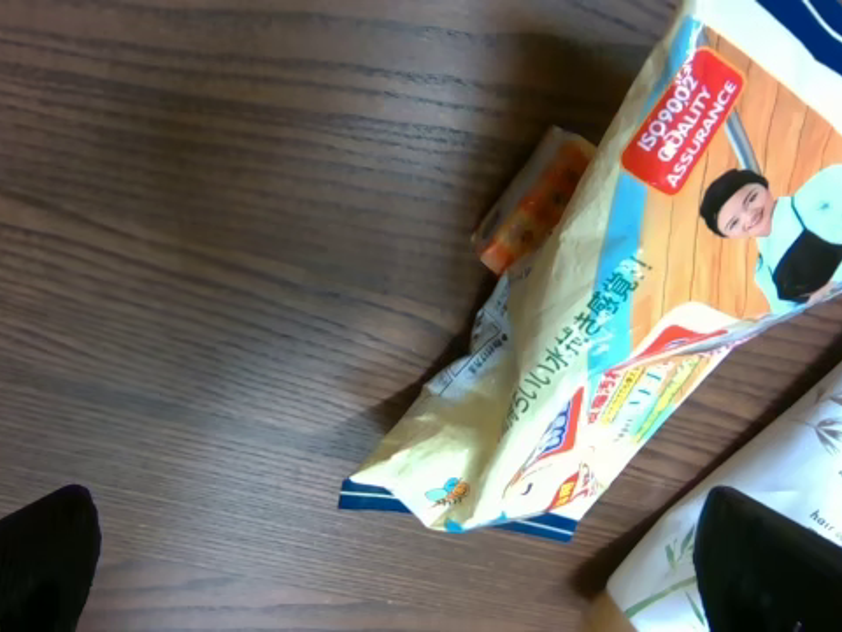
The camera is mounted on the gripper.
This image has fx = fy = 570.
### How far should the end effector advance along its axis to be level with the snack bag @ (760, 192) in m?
0.070 metres.

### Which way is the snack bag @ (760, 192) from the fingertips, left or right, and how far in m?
0.094 metres to the right.

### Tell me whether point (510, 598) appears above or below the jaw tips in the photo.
Below.

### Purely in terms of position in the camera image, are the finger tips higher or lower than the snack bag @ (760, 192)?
Lower.

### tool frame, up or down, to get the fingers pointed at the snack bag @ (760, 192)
Up.

